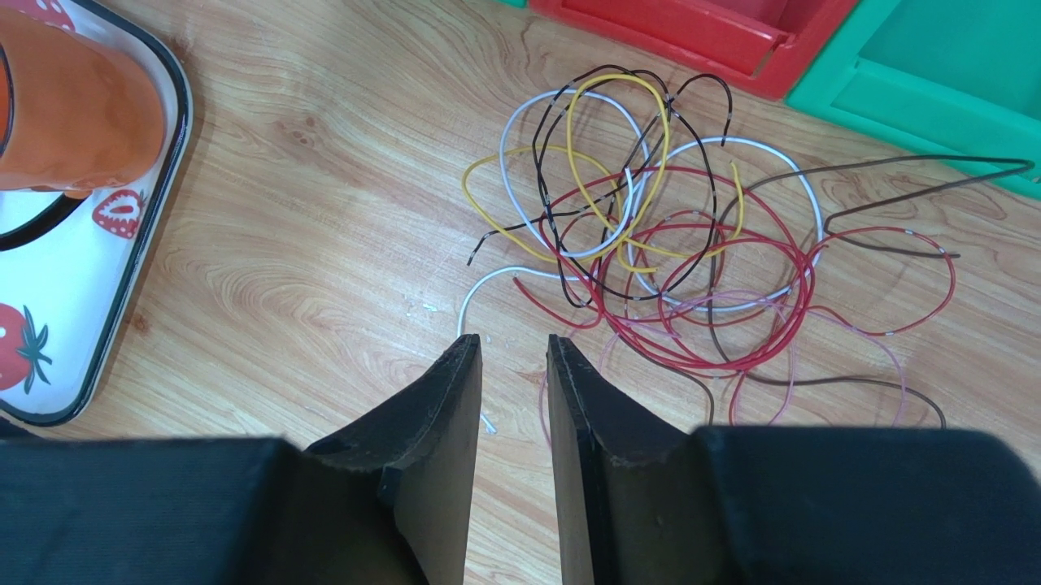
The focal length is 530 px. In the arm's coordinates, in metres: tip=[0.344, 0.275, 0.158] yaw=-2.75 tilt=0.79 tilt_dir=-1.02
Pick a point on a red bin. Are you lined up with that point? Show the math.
Red bin: pixel (753, 41)
Going straight down, the gripper lands at: (554, 295)
Offset right in the picture ~ 0.086 m
Offset up in the picture ~ 0.113 m
Picture right, in the arm's axes = (cos(yaw), sin(yaw)) = (cos(-2.75), sin(-2.75)) = (-0.924, -0.382)
Picture up, in the arm's axes = (-sin(yaw), cos(yaw)) = (0.382, -0.924)
Move = offset right * picture right + offset up * picture up = 0.086 * (-0.924, -0.382) + 0.113 * (0.382, -0.924) = (-0.036, -0.137) m
Target = tip + move = (0.344, 0.275) + (-0.036, -0.137) = (0.308, 0.138) m
Distance to move = sqrt((-0.036)**2 + (-0.137)**2) = 0.142 m
Lined up (within 0.02 m)? 0.142 >= 0.02, so no
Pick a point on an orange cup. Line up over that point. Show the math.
Orange cup: pixel (81, 108)
Going straight down, the gripper lands at: (554, 295)
Offset right in the picture ~ -0.227 m
Offset up in the picture ~ 0.097 m
Picture right, in the arm's axes = (cos(yaw), sin(yaw)) = (cos(-2.75), sin(-2.75)) = (-0.924, -0.382)
Picture up, in the arm's axes = (-sin(yaw), cos(yaw)) = (0.382, -0.924)
Move = offset right * picture right + offset up * picture up = -0.227 * (-0.924, -0.382) + 0.097 * (0.382, -0.924) = (0.247, -0.003) m
Target = tip + move = (0.344, 0.275) + (0.247, -0.003) = (0.591, 0.272) m
Distance to move = sqrt(0.247**2 + (-0.003)**2) = 0.247 m
Lined up before the move (within 0.02 m)? 0.247 >= 0.02, so no
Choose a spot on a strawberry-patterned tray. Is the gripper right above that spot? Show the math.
Strawberry-patterned tray: pixel (70, 273)
Going straight down, the gripper lands at: (554, 295)
Offset right in the picture ~ -0.314 m
Offset up in the picture ~ 0.011 m
Picture right, in the arm's axes = (cos(yaw), sin(yaw)) = (cos(-2.75), sin(-2.75)) = (-0.924, -0.382)
Picture up, in the arm's axes = (-sin(yaw), cos(yaw)) = (0.382, -0.924)
Move = offset right * picture right + offset up * picture up = -0.314 * (-0.924, -0.382) + 0.011 * (0.382, -0.924) = (0.294, 0.110) m
Target = tip + move = (0.344, 0.275) + (0.294, 0.110) = (0.638, 0.385) m
Distance to move = sqrt(0.294**2 + 0.110**2) = 0.314 m
Lined up (within 0.02 m)? 0.314 >= 0.02, so no
